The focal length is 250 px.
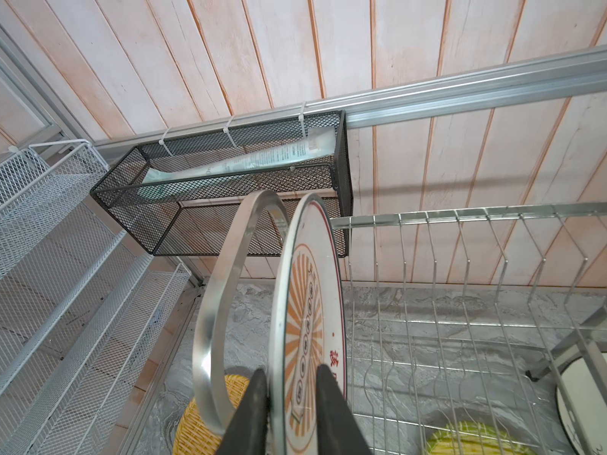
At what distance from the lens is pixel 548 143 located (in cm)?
35.6

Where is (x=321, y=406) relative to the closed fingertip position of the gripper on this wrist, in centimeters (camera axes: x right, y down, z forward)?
(1.1, -0.5, -2.0)

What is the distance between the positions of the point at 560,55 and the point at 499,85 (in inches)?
2.34

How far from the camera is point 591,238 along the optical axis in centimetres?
44.0

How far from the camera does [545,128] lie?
0.345 m

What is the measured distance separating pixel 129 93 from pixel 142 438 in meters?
0.580

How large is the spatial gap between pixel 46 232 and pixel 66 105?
24.2 cm

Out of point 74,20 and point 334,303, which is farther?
point 74,20

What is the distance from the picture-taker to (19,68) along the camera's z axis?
35.4cm

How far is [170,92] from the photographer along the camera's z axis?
37.6 centimetres

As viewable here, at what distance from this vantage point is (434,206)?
448mm

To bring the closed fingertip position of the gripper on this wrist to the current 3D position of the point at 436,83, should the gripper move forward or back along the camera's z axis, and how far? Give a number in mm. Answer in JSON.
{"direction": "forward", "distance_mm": 210}

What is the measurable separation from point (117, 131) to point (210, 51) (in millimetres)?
231

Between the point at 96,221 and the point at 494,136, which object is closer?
the point at 494,136

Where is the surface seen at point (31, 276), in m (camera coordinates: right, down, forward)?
(-0.423, 0.071, 0.372)

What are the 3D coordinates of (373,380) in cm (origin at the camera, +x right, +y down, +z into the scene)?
(12.2, 25.4, 45.3)

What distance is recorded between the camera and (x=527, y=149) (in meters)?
0.364

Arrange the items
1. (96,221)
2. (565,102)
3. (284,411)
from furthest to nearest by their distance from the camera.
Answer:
(96,221), (565,102), (284,411)

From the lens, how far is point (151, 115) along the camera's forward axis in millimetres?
404

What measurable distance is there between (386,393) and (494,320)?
0.770 feet

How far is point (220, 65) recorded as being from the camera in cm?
34.4

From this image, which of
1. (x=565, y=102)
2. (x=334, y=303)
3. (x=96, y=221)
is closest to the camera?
(x=334, y=303)

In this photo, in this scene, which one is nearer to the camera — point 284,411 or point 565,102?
point 284,411

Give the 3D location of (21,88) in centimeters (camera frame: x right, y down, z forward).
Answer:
(-41.4, -19.2, 35.9)

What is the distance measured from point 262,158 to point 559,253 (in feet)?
1.758

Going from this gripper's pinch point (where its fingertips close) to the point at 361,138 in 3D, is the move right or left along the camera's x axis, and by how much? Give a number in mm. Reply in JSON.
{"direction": "right", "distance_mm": 90}

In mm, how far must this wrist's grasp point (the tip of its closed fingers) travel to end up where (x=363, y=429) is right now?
418
